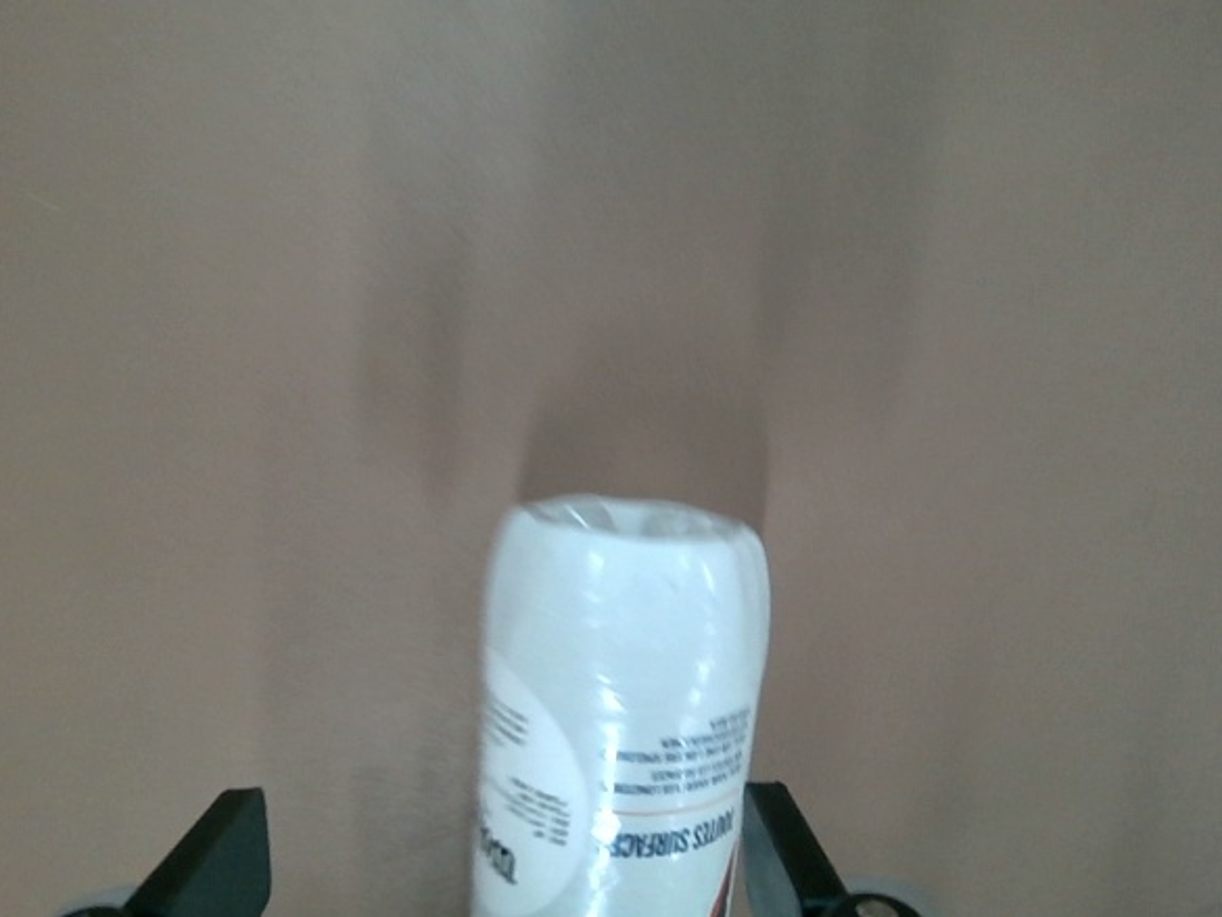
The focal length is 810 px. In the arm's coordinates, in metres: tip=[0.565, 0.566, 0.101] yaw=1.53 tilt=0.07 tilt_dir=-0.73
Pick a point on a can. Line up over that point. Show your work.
Can: pixel (627, 692)
Spot straight below the gripper: (519, 720)
Gap right in the image ≈ 0.027 m
Gap up in the image ≈ 0.010 m
Image right, in the arm's axes = (cos(yaw), sin(yaw)) = (cos(1.53), sin(1.53)) = (0.041, 0.999)
Image up, in the arm's axes = (-sin(yaw), cos(yaw)) = (-0.999, 0.041)
Move = gap right × image right + gap up × image up = 0.027 × (0.041, 0.999) + 0.010 × (-0.999, 0.041) = (-0.009, 0.027) m
New position = tip + move = (0.565, 0.566) + (-0.009, 0.027) = (0.556, 0.593) m
Distance to move = √((-0.009)² + 0.027²) = 0.028 m
Lined up before the move (within 0.02 m)? 0.028 ≥ 0.02, so no
